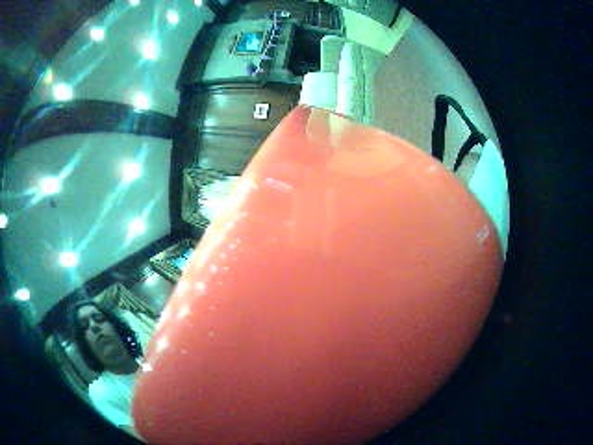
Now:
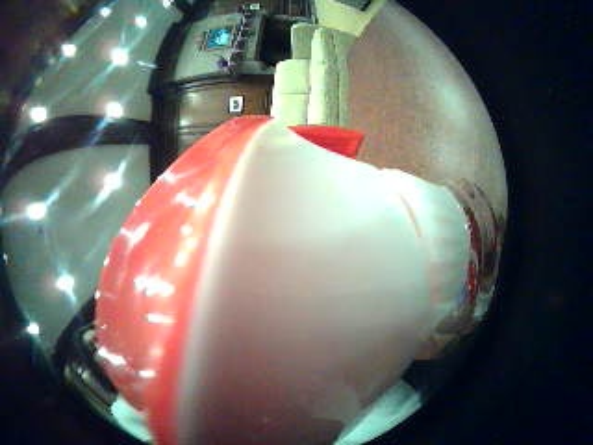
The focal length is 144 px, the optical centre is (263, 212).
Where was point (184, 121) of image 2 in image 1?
[209, 121]
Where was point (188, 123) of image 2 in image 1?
[213, 124]
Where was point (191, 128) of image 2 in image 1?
[216, 129]
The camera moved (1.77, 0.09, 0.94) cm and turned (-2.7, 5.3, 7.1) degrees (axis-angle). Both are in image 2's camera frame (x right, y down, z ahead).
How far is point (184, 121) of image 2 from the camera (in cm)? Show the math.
In image 1: (209, 121)
Lens distortion: too large to triangulate
Depth ≈ 295.4 cm
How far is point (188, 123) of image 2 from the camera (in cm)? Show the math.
In image 1: (213, 124)
Lens distortion: too large to triangulate
Depth ≈ 297.0 cm
